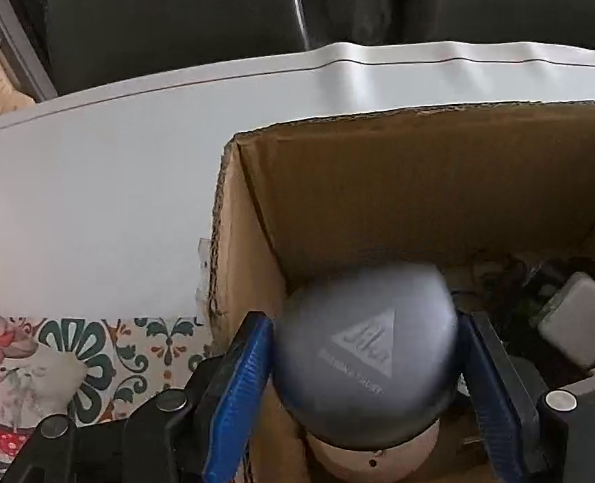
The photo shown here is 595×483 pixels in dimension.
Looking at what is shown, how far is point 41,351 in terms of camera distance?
26.7 centimetres

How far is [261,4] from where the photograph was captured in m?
0.44

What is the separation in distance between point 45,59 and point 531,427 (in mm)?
1880

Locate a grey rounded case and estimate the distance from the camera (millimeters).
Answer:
(362, 351), 100 millimeters

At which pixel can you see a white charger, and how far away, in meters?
(581, 324), 0.201 meters

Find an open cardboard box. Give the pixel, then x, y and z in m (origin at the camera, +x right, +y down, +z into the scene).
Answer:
(439, 153), at (0.065, -0.040, 0.182)

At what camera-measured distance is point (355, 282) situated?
0.362ft

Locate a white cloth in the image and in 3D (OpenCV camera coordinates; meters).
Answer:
[95,161], at (-0.216, -0.080, 0.404)

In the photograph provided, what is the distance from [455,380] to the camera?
104 mm

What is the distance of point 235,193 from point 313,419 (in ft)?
0.32

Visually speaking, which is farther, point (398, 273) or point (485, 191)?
point (485, 191)

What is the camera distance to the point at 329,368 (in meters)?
0.10

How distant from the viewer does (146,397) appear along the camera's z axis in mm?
276

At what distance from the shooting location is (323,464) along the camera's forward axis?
8.54 inches

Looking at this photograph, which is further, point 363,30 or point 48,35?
point 363,30

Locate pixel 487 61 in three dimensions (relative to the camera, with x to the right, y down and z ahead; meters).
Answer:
(0.206, -0.201, 0.403)

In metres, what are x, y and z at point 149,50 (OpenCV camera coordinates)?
(-0.200, -0.240, 0.482)

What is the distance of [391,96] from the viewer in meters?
0.39

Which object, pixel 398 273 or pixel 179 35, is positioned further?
pixel 179 35

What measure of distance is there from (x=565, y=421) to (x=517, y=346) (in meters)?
0.19

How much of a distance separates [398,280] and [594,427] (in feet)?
0.20
